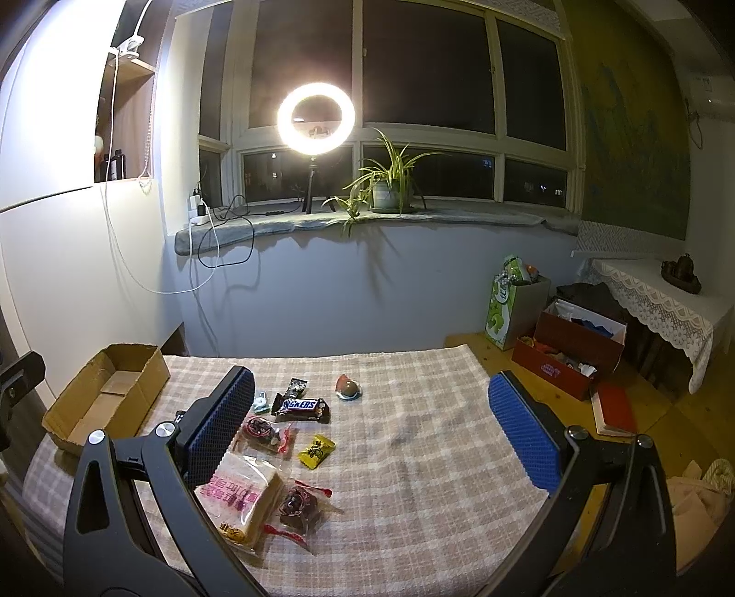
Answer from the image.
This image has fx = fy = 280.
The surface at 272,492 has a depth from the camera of 0.234 m.
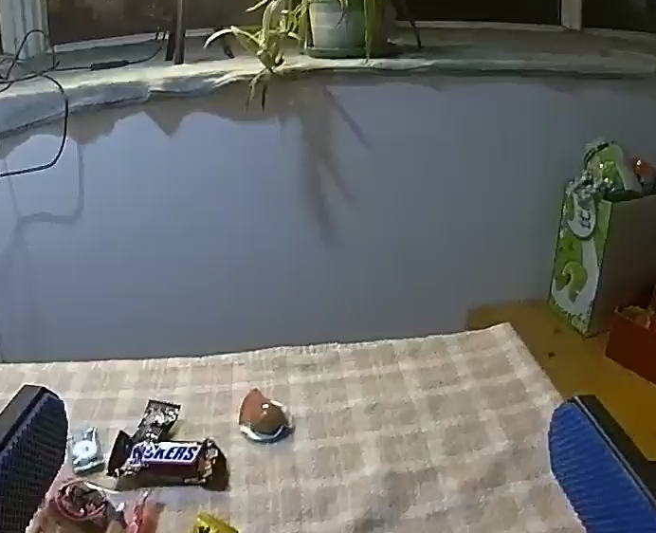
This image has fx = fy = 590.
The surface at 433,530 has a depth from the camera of 0.340 m.
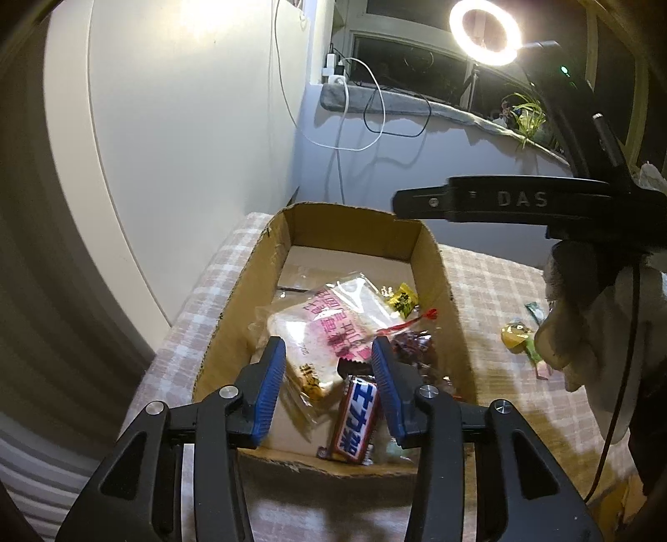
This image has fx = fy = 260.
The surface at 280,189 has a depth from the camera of 0.583 m.
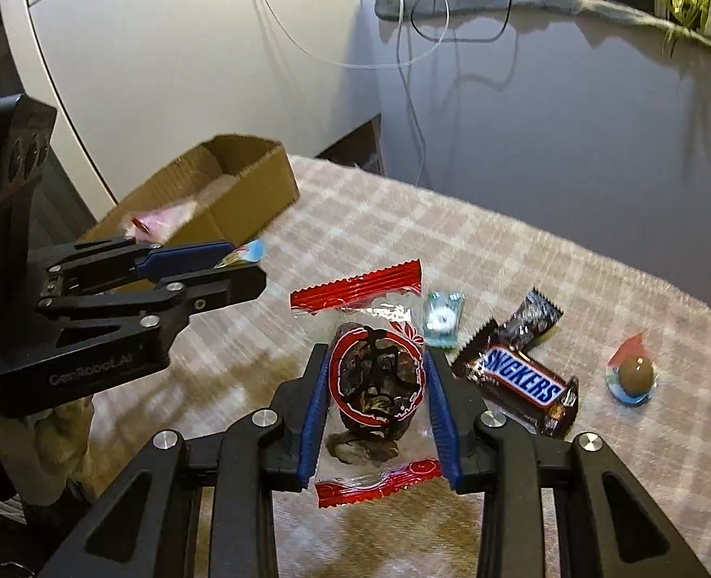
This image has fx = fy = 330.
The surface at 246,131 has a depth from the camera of 0.524 m.
